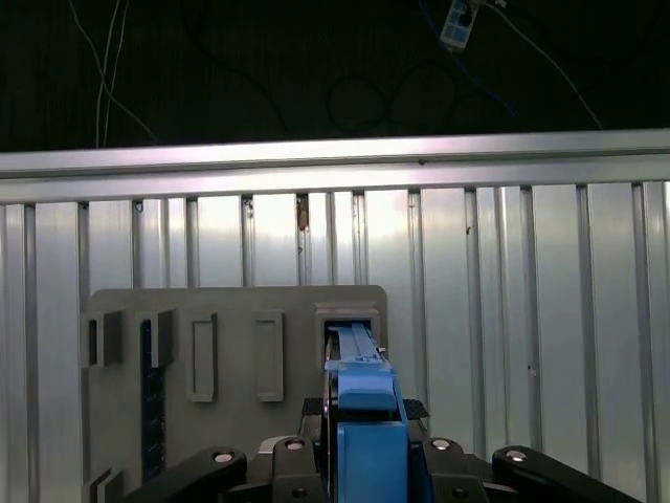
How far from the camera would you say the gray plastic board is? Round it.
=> 11 in
